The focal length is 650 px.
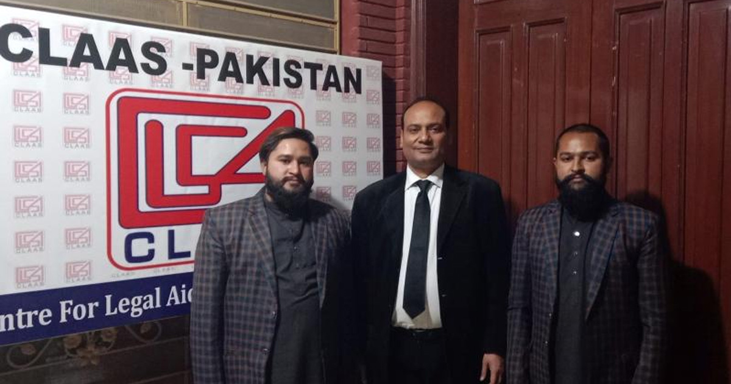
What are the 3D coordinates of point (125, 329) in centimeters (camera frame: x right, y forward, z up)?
(-108, 292, -62)

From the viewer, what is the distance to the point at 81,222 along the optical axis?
8.28 feet

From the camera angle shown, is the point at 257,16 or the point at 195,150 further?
the point at 257,16

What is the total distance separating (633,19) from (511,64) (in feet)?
2.24

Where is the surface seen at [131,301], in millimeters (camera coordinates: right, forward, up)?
(-967, 2691, -452)

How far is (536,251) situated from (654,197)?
94 cm

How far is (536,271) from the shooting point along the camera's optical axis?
99.0 inches

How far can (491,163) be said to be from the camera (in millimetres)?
3719

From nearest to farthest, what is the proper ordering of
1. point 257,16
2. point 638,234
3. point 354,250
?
point 638,234, point 354,250, point 257,16

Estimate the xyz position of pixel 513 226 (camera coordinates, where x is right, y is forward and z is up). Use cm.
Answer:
(83, 364, -19)

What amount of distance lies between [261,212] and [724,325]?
211 cm

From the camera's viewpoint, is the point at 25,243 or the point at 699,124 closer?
the point at 25,243

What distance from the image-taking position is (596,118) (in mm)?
3266

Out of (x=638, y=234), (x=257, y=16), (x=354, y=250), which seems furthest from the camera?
(x=257, y=16)

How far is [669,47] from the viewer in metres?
3.02

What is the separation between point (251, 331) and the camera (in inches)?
95.0

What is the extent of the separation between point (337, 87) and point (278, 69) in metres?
0.37

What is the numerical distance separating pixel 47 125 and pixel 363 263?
135 cm

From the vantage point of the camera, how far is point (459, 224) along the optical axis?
2695mm

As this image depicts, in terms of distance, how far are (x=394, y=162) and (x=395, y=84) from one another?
18.2 inches

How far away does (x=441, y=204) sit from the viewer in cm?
271

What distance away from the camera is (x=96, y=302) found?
259 centimetres

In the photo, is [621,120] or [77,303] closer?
[77,303]
